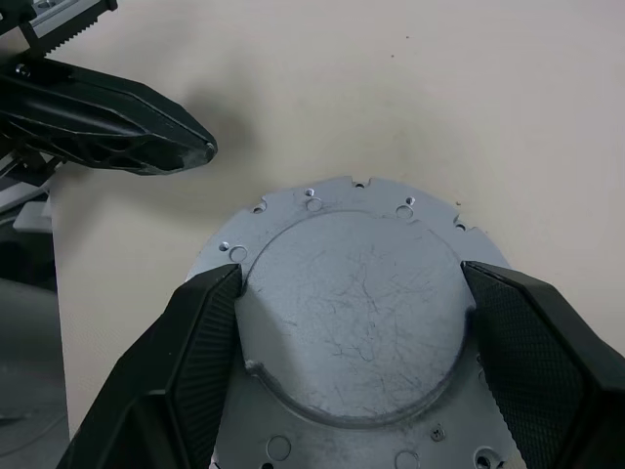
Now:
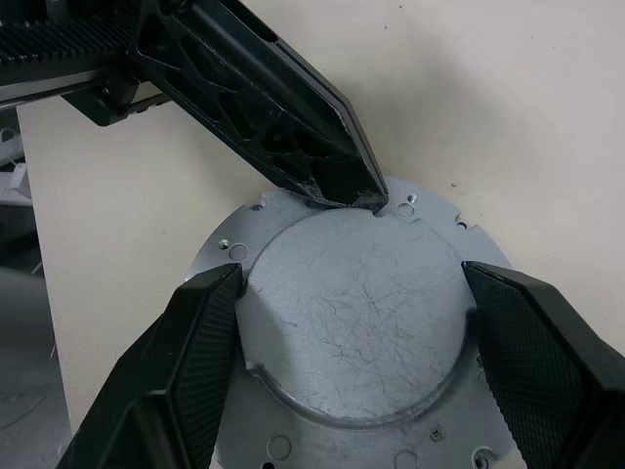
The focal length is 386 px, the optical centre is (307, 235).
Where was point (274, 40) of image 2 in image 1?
moved
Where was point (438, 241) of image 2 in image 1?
moved
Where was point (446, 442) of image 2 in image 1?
moved
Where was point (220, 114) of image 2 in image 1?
moved
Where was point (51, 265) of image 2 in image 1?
[69, 285]
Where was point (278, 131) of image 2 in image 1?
moved
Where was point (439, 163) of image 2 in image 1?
[448, 182]
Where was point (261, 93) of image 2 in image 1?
moved
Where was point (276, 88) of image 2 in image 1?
moved
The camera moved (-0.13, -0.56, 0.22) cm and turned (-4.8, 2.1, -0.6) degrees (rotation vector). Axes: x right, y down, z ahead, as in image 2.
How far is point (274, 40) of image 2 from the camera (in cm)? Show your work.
Same point in image 1: it moved, so can't triangulate
Depth by eye: about 8.9 cm
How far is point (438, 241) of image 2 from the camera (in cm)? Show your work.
Same point in image 1: it moved, so can't triangulate
Depth by eye: about 10.0 cm
